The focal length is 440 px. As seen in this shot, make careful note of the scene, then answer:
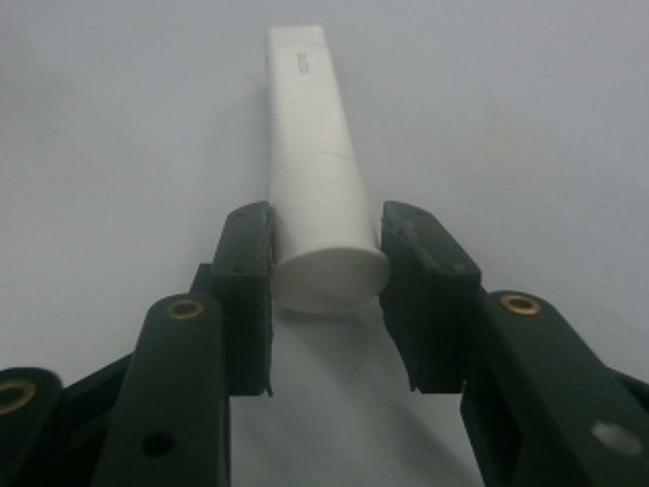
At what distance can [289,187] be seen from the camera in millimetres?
92

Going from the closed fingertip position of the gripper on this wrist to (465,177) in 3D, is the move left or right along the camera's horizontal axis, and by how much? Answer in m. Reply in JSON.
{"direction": "right", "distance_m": 0.041}

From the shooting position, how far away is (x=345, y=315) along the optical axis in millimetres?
115

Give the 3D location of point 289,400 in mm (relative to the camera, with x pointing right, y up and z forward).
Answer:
(-8, -37, 103)

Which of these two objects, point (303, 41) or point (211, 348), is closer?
point (211, 348)

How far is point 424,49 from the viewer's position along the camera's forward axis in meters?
0.165

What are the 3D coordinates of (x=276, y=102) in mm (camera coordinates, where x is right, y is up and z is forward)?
(-12, 35, 109)

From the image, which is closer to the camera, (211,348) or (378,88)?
(211,348)

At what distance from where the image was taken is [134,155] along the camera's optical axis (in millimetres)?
138

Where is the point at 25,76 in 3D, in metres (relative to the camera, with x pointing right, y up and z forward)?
(-0.111, 0.062, 0.155)

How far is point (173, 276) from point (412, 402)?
0.069m

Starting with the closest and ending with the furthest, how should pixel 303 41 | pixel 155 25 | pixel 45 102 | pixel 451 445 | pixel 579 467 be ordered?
pixel 579 467 → pixel 451 445 → pixel 303 41 → pixel 45 102 → pixel 155 25

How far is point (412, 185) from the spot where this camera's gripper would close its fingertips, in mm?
41

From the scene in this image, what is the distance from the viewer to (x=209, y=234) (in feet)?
0.409

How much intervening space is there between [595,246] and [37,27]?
0.214 m

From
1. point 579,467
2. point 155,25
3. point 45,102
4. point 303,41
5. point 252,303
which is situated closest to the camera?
point 579,467

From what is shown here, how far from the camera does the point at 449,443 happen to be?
0.100 m

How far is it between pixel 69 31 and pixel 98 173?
0.077 metres

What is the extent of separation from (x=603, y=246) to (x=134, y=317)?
128 mm

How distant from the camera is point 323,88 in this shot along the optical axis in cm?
11.0

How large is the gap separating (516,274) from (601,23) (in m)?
0.119

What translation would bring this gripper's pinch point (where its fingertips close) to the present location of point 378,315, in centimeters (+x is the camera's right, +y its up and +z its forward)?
(1.2, -1.2, 0.2)

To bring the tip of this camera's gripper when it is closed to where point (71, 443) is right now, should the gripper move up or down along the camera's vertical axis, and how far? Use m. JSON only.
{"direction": "down", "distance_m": 0.020}

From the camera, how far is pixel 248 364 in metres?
0.075

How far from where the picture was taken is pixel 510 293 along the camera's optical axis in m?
0.076
